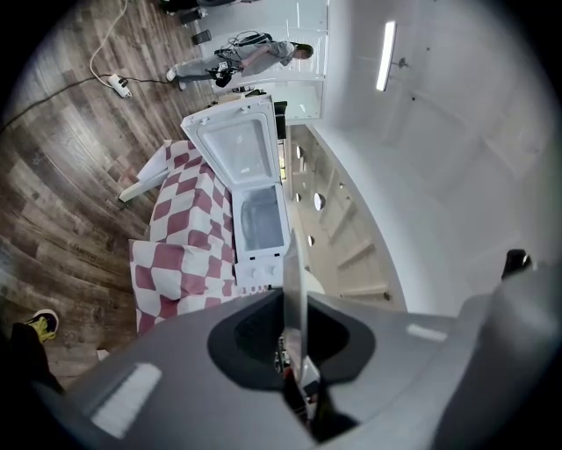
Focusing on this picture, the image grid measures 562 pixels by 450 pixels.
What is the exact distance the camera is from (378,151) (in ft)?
7.303

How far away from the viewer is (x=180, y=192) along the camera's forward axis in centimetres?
37.8

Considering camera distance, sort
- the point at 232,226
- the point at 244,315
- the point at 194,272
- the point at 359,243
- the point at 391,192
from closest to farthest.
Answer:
the point at 244,315, the point at 194,272, the point at 232,226, the point at 391,192, the point at 359,243

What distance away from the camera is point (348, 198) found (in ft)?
13.275

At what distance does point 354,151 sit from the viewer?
88.29 inches

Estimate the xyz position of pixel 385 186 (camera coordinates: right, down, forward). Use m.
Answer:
(1.639, -0.607, 1.762)

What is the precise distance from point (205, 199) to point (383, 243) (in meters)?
1.805

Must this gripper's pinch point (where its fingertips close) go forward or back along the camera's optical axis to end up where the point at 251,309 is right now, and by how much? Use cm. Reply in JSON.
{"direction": "back", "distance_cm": 3.9}

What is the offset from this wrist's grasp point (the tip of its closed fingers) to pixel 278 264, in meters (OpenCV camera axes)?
(-0.025, 0.103, 0.388)

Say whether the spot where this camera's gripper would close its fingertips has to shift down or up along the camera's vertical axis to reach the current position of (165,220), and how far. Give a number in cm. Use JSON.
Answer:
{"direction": "up", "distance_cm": 6.7}

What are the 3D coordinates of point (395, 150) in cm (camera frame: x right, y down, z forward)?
(250.5, -165.4, 219.2)

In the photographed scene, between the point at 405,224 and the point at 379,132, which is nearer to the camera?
the point at 405,224

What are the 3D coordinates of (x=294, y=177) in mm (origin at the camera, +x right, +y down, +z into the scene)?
(498, -2065, 5632)

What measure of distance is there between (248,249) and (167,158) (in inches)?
23.28

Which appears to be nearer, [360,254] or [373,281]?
[373,281]

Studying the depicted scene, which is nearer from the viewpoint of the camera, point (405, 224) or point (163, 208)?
point (163, 208)

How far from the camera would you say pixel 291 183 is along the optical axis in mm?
5741

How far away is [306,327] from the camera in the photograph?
0.079 m

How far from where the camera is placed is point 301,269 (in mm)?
94

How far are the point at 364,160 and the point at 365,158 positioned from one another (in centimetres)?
8.0

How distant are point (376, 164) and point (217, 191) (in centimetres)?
269.2

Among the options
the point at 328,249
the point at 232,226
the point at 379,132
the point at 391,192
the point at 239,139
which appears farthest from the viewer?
the point at 328,249

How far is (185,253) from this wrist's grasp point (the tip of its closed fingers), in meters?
0.298

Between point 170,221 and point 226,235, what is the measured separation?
217 millimetres

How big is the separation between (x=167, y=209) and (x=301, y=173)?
577.4cm

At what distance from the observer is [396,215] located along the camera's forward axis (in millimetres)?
1507

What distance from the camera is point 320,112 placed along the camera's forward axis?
2.604m
